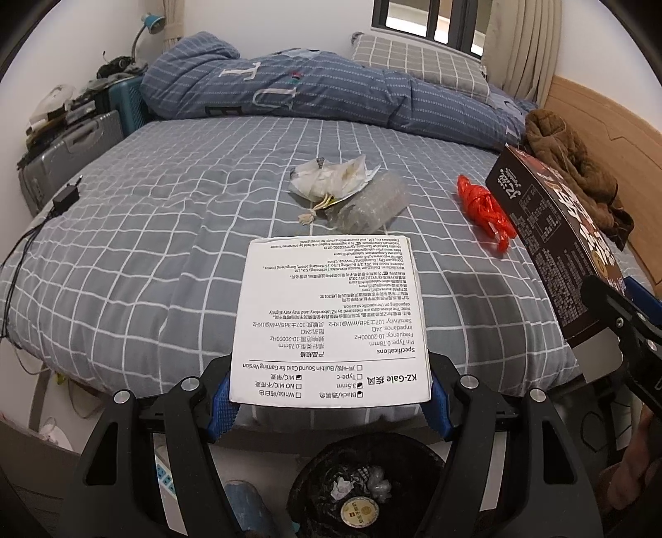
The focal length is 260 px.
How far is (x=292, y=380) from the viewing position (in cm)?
7.8

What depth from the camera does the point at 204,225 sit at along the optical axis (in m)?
0.280

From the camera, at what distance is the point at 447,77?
724mm

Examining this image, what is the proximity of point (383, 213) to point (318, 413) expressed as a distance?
0.759 feet

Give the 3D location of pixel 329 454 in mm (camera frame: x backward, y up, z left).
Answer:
(-341, -299, -1)

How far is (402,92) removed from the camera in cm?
67.8

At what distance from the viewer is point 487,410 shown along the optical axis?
0.187 ft

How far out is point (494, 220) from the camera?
0.300 meters

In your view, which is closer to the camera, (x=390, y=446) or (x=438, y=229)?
(x=438, y=229)

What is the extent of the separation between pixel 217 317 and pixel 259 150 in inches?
17.14

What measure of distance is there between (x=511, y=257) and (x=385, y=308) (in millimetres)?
348

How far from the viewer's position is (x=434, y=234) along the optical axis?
0.330 metres

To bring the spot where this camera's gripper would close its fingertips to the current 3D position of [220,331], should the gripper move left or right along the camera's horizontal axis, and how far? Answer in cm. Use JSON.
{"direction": "left", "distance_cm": 9.1}

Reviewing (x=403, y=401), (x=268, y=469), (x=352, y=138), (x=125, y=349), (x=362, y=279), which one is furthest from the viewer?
(x=352, y=138)

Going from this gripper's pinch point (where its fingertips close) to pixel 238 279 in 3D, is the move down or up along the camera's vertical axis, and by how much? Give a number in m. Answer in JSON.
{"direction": "up", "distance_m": 0.027}

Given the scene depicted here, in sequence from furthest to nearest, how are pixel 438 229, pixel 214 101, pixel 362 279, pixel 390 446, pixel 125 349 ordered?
pixel 214 101, pixel 390 446, pixel 438 229, pixel 125 349, pixel 362 279

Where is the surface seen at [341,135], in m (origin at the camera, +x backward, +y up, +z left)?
(-0.641, 0.381, -0.037)

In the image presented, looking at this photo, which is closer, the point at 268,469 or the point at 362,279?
the point at 362,279

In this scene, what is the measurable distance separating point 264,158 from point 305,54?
60.0 centimetres

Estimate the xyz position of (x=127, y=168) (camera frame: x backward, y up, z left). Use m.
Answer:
(-0.432, 0.251, 0.486)

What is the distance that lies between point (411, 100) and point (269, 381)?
0.931m

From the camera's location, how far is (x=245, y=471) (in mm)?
478

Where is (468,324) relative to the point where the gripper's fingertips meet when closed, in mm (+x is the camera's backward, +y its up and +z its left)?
(-89, -17, -137)

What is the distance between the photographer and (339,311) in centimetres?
8.9

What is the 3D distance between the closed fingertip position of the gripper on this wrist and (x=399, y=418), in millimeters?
138

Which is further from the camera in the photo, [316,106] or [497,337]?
[316,106]

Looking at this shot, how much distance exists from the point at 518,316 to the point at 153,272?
42.0cm
